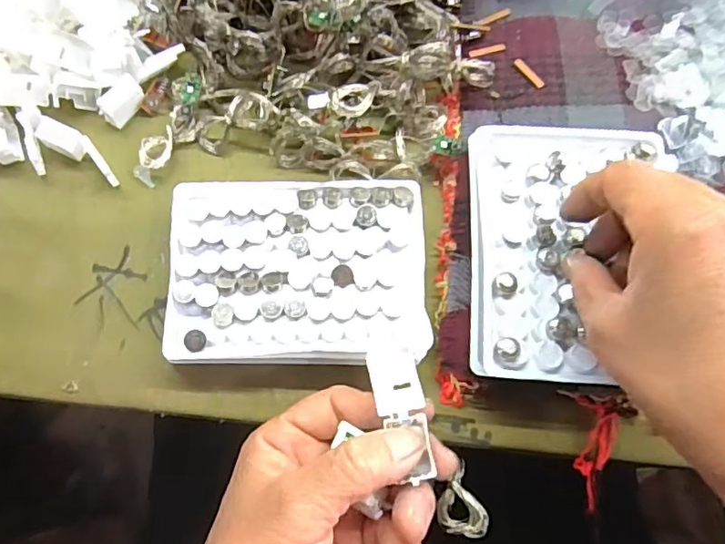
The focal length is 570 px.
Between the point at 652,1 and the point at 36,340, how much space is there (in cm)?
40.0

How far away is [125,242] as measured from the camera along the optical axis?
306 mm

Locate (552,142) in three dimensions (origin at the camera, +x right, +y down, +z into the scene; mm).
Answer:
(96, -67, 306)

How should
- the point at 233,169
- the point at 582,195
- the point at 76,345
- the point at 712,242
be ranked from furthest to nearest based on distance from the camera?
the point at 233,169
the point at 76,345
the point at 582,195
the point at 712,242

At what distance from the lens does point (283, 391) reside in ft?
0.938

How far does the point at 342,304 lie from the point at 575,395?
12.2cm

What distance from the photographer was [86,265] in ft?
0.978

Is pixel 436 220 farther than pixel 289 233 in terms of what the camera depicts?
Yes

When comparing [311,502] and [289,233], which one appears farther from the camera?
[289,233]

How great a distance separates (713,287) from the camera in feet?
0.652

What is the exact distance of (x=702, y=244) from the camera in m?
0.202

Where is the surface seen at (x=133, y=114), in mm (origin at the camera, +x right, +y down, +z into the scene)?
(-137, -94, 325)

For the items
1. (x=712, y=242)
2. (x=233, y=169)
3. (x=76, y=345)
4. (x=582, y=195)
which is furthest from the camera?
(x=233, y=169)

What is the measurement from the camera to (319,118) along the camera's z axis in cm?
32.5

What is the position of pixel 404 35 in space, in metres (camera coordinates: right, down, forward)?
(0.024, -0.141, 0.345)

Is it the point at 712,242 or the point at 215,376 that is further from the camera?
the point at 215,376

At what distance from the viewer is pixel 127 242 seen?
30.7 centimetres

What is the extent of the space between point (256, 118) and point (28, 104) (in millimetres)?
132

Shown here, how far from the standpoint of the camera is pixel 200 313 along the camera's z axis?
0.279 meters

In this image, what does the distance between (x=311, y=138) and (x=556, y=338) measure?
166mm

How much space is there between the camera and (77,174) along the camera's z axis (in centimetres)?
31.5

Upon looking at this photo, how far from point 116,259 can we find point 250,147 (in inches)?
3.97
